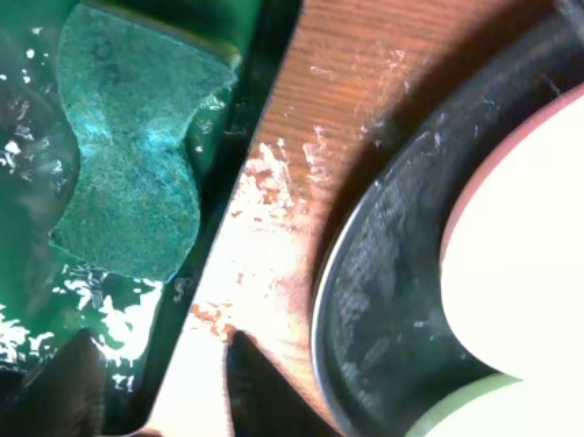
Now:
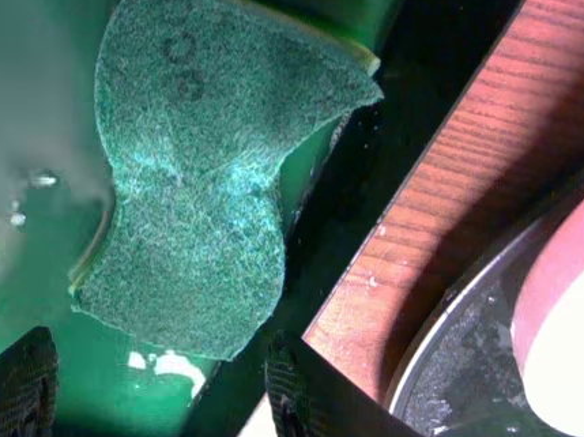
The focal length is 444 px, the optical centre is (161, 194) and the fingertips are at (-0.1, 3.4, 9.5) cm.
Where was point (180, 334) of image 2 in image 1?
[127, 261]
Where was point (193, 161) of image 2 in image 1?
[118, 126]
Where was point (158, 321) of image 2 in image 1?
[110, 251]
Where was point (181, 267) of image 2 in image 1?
[120, 206]
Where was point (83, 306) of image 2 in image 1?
[57, 242]
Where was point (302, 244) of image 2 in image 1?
[212, 188]
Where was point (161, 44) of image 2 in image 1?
[91, 48]
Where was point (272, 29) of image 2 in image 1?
[162, 36]
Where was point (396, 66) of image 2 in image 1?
[263, 62]
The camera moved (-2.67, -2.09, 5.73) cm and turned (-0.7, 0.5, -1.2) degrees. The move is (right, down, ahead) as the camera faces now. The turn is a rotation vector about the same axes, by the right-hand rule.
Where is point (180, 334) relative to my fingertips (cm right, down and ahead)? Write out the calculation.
Match in image 1: (127, 261)
Lens distortion: small
Corrected for the turn = (127, 261) rotated by (0.7, -0.5, 1.2) degrees = (122, 255)
Disparity in y = 255 - 334 = -79 px
Pixels from centre = 255 - 194 = 61 px
Depth = (focal length * move down - pixels from centre * move ahead) / disparity = (444 * (-2.09) - 61 * 5.73) / (-79) = (-927.96 - 349.53) / (-79) = -1277.49 / (-79) = 16.2 cm
Right of the camera = (x - centre x) * depth / focal length = (180 - 161) * 16.2 / 444 = 0.7 cm
Down from the camera = (y - centre y) * depth / focal length = (334 - 194) * 16.2 / 444 = 5.1 cm
From the fingertips = (right, down, depth) - fingertips = (0.7, 5.1, 16.2) - (-0.1, 3.4, 9.5) = (0.8, 1.7, 6.7) cm
Between the fingers? no
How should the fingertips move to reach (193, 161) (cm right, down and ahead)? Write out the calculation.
Match in image 1: (118, 126)
Lens distortion: small
Corrected for the turn = (118, 126) rotated by (0.7, -0.5, 1.2) degrees = (115, 119)
Disparity in x = 115 - 193 = -78 px
Pixels from centre = 115 - 161 = -46 px
Depth = (focal length * move right - pixels from centre * move ahead) / disparity = (444 * (-2.67) - (-46) * 5.73) / (-78) = (-1185.48 - (-263.58)) / (-78) = -921.9 / (-78) = 11.8 cm
Right of the camera = (x - centre x) * depth / focal length = (193 - 161) * 11.8 / 444 = 0.9 cm
Down from the camera = (y - centre y) * depth / focal length = (161 - 194) * 11.8 / 444 = -0.9 cm
From the fingertips = (right, down, depth) - fingertips = (0.9, -0.9, 11.8) - (-0.1, 3.4, 9.5) = (1.0, -4.3, 2.3) cm
Between the fingers? no
